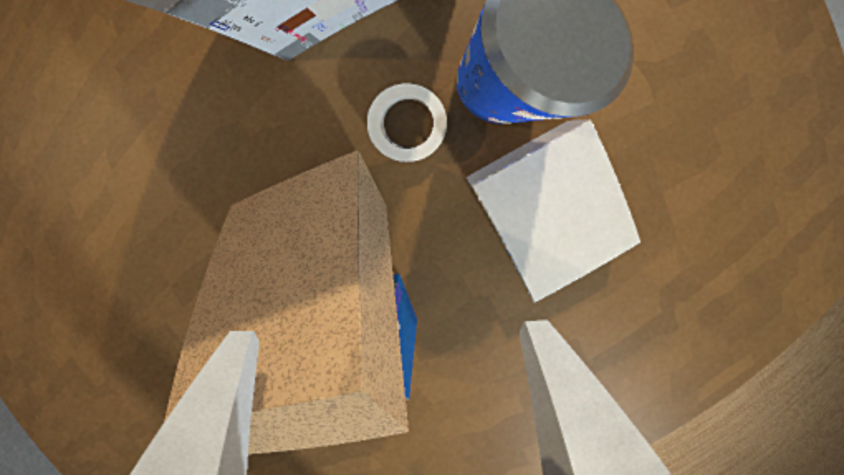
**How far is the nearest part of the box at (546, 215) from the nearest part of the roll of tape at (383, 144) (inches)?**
1.1

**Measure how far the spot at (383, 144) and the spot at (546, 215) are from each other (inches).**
4.1

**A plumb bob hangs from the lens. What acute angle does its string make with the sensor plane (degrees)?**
74

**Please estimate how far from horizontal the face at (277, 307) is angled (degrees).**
62

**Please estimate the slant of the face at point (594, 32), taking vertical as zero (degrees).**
90

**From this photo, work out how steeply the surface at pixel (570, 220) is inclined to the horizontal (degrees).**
0

